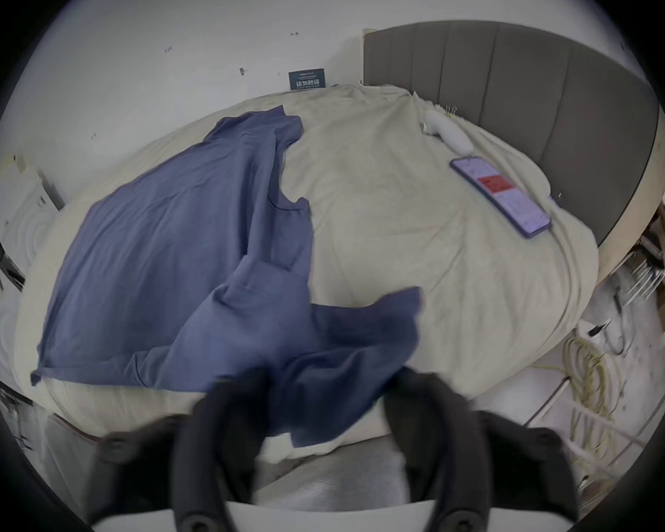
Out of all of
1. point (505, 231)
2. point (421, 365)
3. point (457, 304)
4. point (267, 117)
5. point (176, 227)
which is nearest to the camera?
point (421, 365)

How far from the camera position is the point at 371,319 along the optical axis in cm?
18.5

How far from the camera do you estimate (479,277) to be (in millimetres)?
161

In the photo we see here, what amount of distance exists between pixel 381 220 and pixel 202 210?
22.3cm

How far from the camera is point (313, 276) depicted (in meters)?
0.172

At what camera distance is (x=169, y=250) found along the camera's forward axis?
0.675ft

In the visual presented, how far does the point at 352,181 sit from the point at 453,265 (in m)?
0.150

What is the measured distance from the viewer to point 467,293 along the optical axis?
6.08 inches

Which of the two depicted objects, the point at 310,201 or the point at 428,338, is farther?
the point at 310,201

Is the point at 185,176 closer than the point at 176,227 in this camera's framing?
No

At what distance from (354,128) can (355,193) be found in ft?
0.673

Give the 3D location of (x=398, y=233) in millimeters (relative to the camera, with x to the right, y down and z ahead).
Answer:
(62, -31, 193)

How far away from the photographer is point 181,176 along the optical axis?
31.1 cm

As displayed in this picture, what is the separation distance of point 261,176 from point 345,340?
218mm

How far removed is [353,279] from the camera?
169 millimetres

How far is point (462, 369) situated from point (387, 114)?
0.486 metres

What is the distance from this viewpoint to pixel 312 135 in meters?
0.331

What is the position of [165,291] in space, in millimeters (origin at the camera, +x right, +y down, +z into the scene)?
(-173, 24, 176)

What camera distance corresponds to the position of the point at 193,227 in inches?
8.78

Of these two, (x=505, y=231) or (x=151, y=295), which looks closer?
(x=151, y=295)

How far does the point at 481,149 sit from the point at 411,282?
1.047ft

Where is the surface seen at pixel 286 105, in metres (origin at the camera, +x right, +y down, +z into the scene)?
(-0.137, -0.490, 0.525)

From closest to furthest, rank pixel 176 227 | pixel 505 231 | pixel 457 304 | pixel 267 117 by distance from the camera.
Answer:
pixel 457 304
pixel 505 231
pixel 176 227
pixel 267 117
